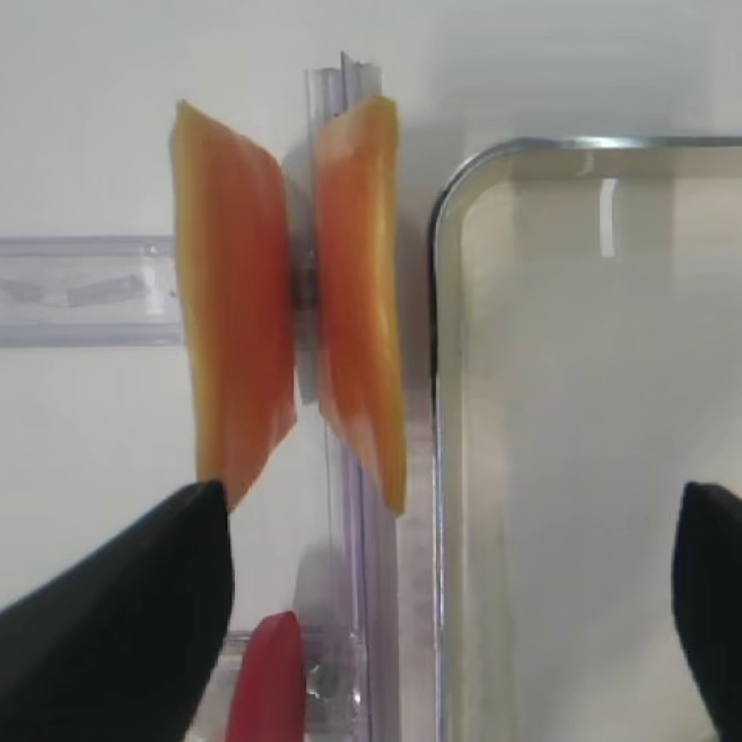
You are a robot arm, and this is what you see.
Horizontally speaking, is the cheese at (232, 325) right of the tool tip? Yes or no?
no
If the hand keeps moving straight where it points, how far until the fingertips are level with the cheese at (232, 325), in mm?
49
